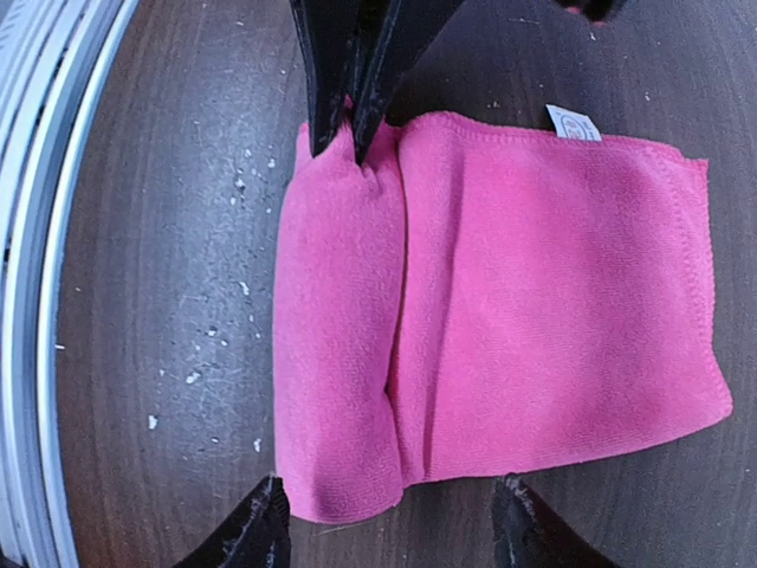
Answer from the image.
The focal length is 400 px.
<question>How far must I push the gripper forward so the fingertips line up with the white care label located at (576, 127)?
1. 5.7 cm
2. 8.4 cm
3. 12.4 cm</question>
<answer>3</answer>
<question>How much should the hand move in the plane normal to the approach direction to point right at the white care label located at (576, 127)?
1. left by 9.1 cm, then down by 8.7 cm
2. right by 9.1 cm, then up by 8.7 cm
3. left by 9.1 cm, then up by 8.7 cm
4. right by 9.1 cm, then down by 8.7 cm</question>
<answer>2</answer>
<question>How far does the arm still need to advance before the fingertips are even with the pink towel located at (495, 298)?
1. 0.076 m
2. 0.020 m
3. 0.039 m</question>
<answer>1</answer>
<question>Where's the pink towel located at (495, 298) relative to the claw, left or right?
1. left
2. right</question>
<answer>2</answer>
